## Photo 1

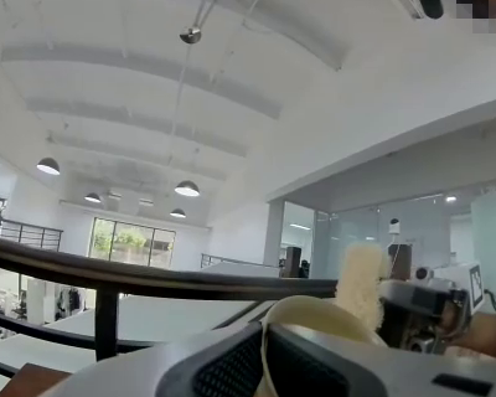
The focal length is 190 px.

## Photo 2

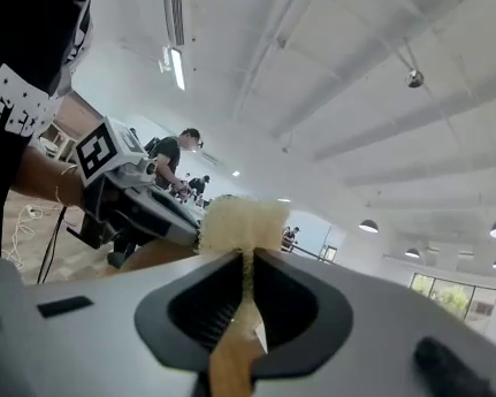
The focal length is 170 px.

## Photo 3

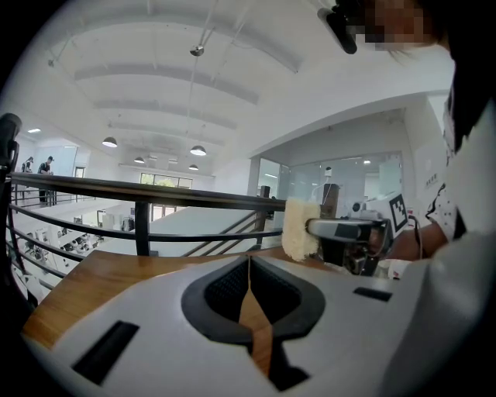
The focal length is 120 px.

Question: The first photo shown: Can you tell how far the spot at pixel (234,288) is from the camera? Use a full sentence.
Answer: The estimated depth of the spot at pixel (234,288) from the camera is 1.7 feet.

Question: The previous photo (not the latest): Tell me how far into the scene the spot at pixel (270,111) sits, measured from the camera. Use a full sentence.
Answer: In camera coordinates, the spot at pixel (270,111) has a depth of 12.3 feet.

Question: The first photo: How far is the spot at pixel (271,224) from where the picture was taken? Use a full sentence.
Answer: The depth of the spot at pixel (271,224) is 11.9 feet.

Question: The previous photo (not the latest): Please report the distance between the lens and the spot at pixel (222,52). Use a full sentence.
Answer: The spot at pixel (222,52) appears at a camera distance of 8.0 feet.

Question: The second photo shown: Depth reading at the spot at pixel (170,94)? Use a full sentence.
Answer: The spot at pixel (170,94) sits 14.2 feet from the camera.

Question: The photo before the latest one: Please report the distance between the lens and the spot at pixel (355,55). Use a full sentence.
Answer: The image puts the spot at pixel (355,55) at a depth of 5.7 feet.

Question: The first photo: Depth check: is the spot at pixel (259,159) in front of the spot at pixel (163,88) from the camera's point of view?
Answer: No

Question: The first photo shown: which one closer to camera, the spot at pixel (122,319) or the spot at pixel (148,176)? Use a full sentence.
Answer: For the spot at pixel (122,319) versus the spot at pixel (148,176), closer to the camera is the spot at pixel (122,319).

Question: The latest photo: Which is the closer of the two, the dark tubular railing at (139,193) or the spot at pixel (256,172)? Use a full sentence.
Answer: When the dark tubular railing at (139,193) and the spot at pixel (256,172) are compared by distance to the camera, the closer is the dark tubular railing at (139,193).

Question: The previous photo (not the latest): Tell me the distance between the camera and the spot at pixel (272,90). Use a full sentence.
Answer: The camera sees the spot at pixel (272,90) at a depth of 10.1 feet.

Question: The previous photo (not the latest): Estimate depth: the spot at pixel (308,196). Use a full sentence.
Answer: The depth at the spot at pixel (308,196) is 17.5 feet.

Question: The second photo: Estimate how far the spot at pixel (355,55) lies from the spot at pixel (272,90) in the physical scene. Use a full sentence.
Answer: Going straight from the spot at pixel (272,90) to the spot at pixel (355,55) covers 5.7 feet.

